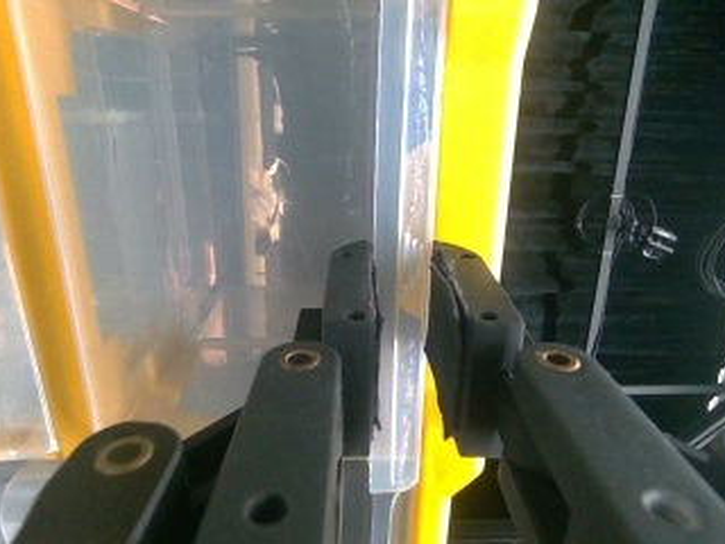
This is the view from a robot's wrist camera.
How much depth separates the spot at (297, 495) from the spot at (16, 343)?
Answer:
0.05 meters
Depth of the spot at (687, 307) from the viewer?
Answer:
2.20 meters
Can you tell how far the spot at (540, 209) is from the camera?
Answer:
2.05 meters
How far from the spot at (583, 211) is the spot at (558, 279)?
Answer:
0.31 meters
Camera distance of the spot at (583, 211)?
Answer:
2.05 meters
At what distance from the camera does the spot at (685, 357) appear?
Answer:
2.26 meters
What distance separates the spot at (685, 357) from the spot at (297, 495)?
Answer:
2.70 meters
